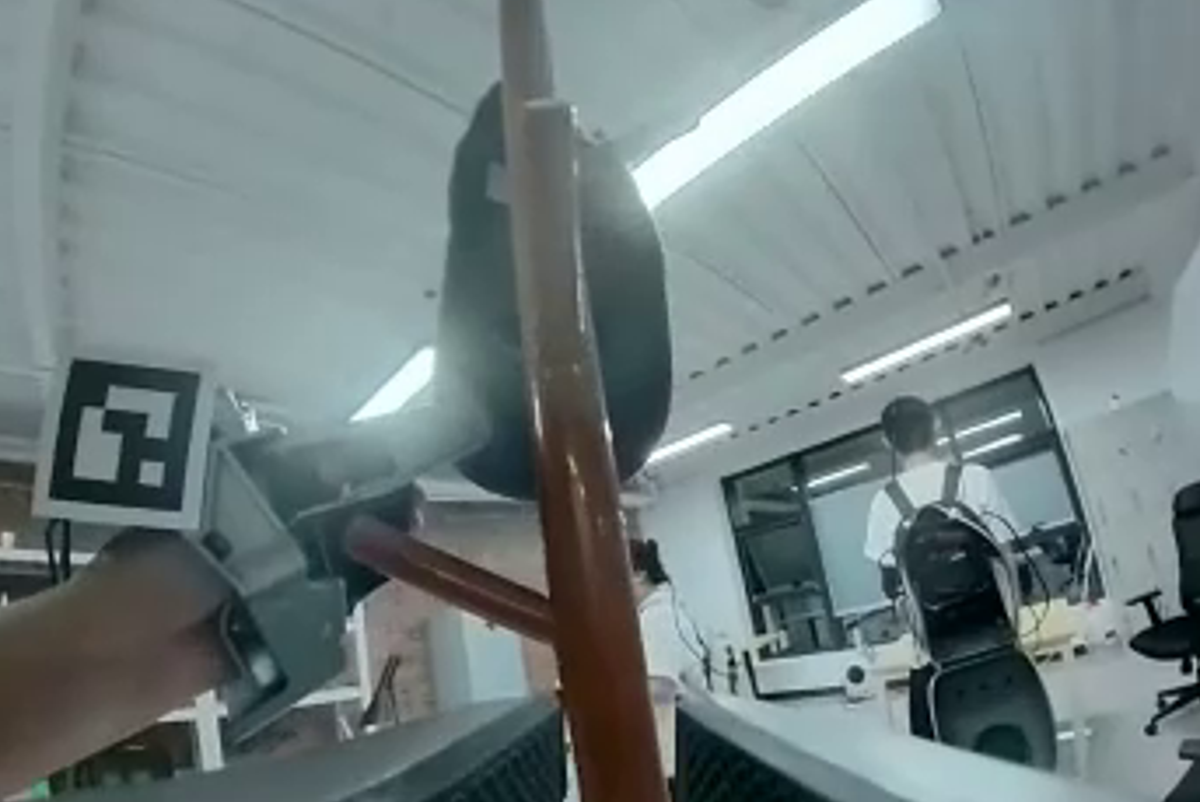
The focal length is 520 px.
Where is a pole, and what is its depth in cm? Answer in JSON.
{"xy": [579, 586], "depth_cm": 18.5}
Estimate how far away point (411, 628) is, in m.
3.951
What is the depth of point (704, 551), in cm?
524.5
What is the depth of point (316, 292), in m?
2.253
